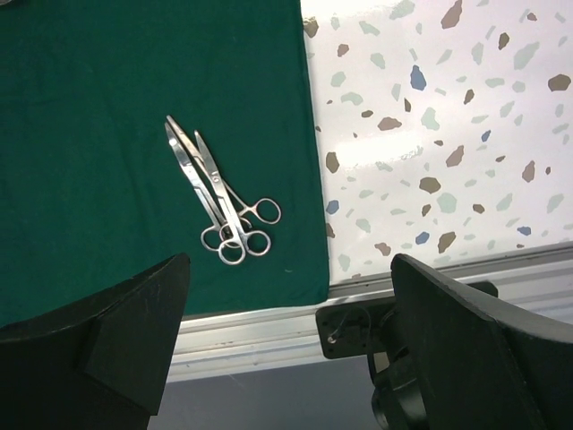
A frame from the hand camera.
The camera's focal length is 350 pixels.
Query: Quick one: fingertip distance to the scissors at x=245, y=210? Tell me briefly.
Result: From the fingertips, the distance to the scissors at x=245, y=210 comes to 20.7 centimeters.
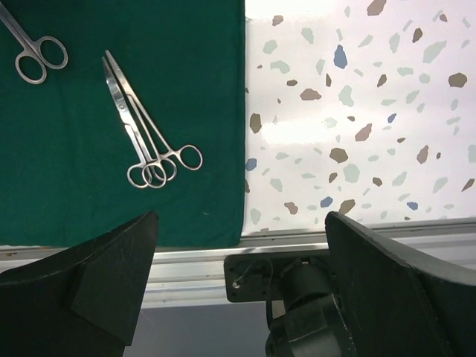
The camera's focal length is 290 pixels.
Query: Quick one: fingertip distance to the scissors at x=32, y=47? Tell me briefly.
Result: From the fingertips, the distance to the scissors at x=32, y=47 comes to 27.1 centimeters.
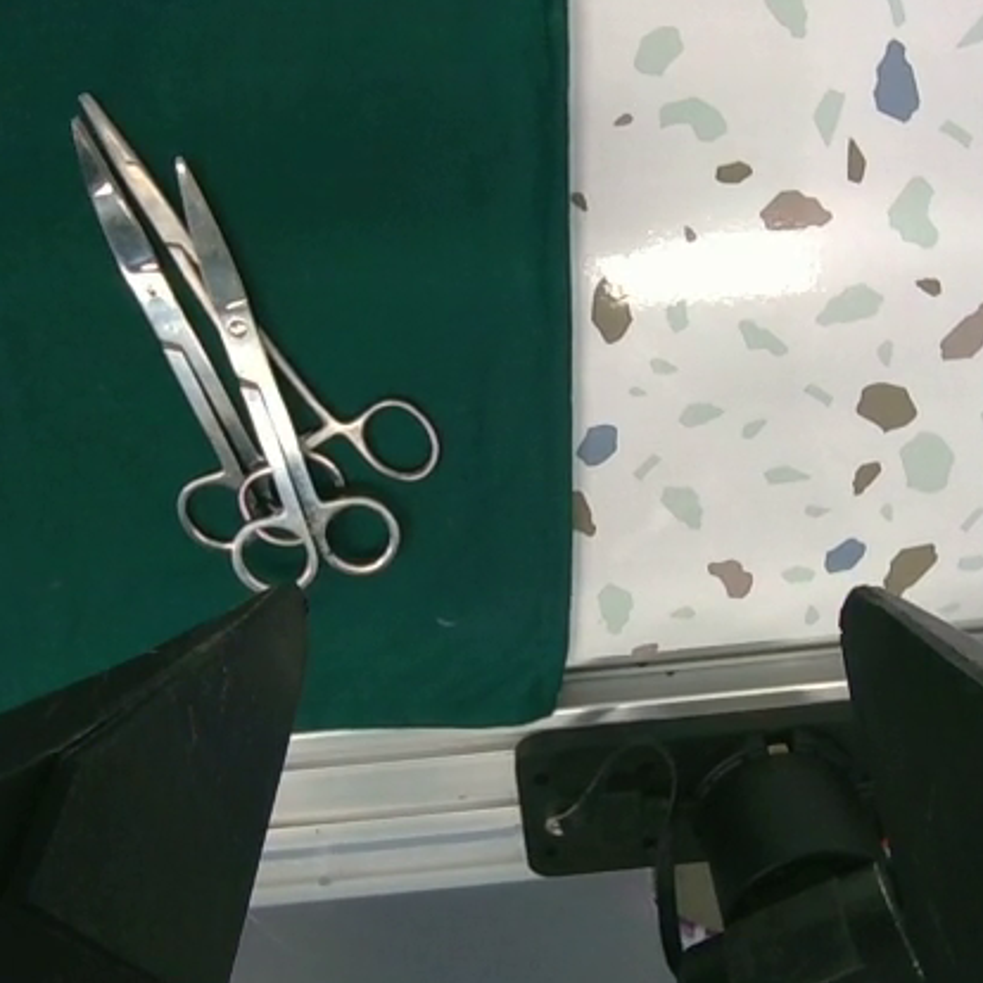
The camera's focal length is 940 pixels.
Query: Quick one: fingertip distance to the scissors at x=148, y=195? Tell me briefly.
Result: From the fingertips, the distance to the scissors at x=148, y=195 comes to 19.3 centimeters.
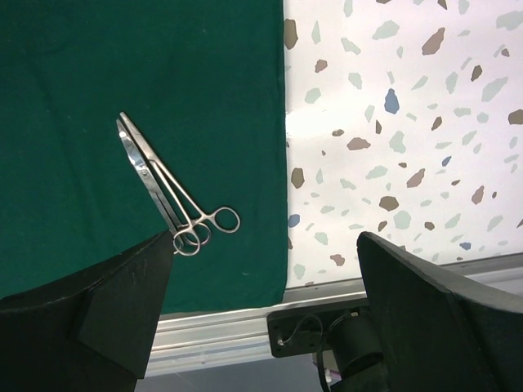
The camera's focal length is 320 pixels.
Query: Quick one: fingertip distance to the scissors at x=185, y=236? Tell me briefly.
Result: From the fingertips, the distance to the scissors at x=185, y=236 comes to 17.8 centimeters.
